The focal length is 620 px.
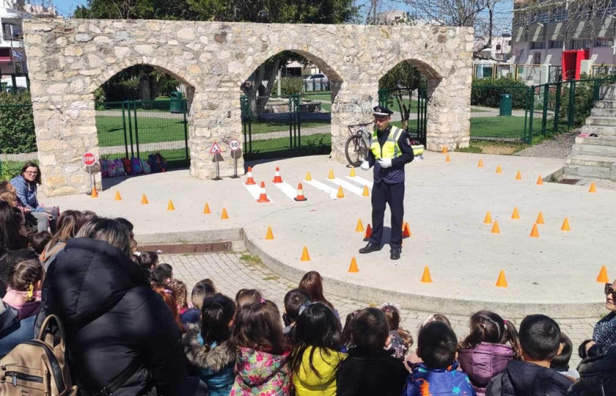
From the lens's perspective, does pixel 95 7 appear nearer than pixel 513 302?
No

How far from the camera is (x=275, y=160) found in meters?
16.4

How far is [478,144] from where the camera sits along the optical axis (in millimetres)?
18188

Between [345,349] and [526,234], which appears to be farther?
[526,234]

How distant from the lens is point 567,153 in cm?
1653

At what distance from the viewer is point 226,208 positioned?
36.3 feet

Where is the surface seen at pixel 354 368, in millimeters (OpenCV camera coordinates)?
(291, 1070, 3857)

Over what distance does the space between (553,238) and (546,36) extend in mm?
46076

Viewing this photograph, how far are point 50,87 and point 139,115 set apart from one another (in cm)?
1813

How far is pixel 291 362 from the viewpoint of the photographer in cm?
397

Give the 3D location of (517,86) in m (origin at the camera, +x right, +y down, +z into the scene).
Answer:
(6.22, -3.30, 18.25)

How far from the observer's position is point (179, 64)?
509 inches

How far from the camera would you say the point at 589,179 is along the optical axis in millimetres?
13852

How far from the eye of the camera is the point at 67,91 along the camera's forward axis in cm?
1187

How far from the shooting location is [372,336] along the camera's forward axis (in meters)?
3.89

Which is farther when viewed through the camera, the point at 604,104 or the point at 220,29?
the point at 604,104

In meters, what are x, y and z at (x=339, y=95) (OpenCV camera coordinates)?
(0.78, -2.54, 15.27)

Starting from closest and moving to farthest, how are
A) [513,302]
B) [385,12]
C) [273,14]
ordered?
[513,302], [273,14], [385,12]

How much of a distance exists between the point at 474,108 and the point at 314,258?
25789 millimetres

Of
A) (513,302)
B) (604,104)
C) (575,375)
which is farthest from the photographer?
(604,104)

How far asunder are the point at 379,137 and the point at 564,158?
31.9ft

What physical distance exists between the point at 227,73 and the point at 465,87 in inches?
282

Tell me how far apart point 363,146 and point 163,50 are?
17.5ft
